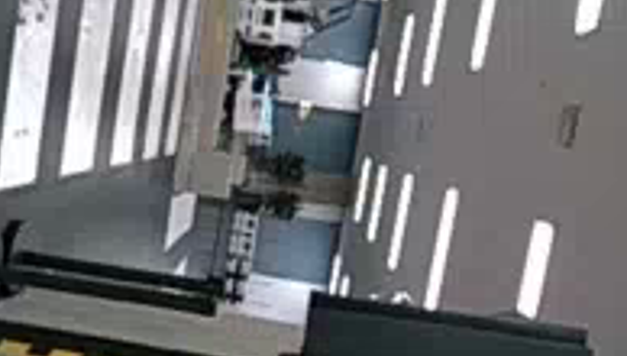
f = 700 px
| the spot at pixel column 551, row 140 depth from viewpoint | 457cm. |
| the spot at pixel column 570, row 202 distance to camera | 412cm. |
| distance between the spot at pixel column 525, row 305 and the spot at pixel column 551, row 140 | 105cm. |
| spatial distance the spot at pixel column 618, row 179 to the spot at pixel column 570, row 202 | 50cm. |
| the spot at pixel column 292, row 254 depth value | 1108cm. |
